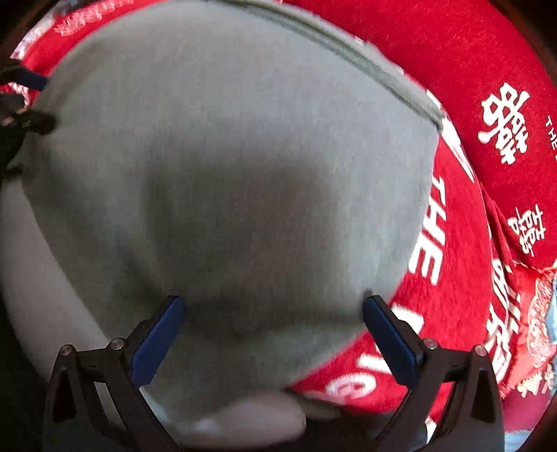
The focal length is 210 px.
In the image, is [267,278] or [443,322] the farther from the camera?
[443,322]

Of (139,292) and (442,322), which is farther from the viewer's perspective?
(442,322)

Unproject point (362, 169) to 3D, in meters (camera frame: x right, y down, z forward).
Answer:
(0.057, -0.043, 0.124)

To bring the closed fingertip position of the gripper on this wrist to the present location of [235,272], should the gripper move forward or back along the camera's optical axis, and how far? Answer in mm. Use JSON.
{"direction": "back", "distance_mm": 25}

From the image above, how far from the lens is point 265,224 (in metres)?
0.103

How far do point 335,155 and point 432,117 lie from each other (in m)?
0.183

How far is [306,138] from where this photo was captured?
4.63 inches

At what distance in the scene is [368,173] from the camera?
0.125 metres

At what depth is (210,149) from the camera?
0.109 meters

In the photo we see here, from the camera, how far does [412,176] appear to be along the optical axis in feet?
0.452

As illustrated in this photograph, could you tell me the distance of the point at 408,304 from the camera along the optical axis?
122mm

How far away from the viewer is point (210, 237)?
10.5 cm

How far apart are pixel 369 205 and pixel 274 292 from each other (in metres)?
0.075

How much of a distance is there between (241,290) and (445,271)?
165mm

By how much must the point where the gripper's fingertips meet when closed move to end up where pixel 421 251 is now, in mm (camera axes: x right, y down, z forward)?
(109, -26, 3)

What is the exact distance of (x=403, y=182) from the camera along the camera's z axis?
0.435 ft

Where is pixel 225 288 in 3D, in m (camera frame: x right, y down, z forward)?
(-0.024, 0.026, 0.103)

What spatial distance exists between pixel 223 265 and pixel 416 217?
0.133m

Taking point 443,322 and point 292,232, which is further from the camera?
point 443,322

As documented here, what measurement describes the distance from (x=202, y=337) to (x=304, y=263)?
6.6 centimetres

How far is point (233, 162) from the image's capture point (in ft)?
0.351

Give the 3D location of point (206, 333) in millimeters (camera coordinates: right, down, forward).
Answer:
(-34, 51, 100)

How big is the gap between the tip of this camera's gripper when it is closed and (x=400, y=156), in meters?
0.141

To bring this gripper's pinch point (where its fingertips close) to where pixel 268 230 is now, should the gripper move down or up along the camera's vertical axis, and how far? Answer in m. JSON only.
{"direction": "up", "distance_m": 0.039}

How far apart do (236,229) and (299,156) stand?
0.054 metres
